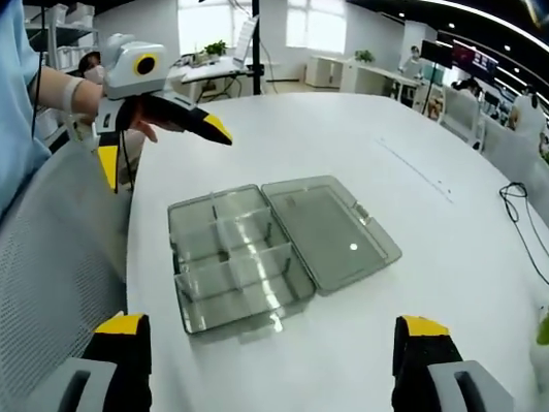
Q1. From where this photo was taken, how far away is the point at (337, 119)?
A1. That's 608 millimetres.

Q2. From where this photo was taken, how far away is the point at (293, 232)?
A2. That's 240 millimetres.

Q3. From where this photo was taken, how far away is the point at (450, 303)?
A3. That's 191 millimetres.

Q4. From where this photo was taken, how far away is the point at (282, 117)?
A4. That's 594 millimetres.

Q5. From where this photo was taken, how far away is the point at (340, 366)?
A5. That's 155 millimetres.

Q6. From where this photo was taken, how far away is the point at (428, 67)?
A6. That's 2297 millimetres.

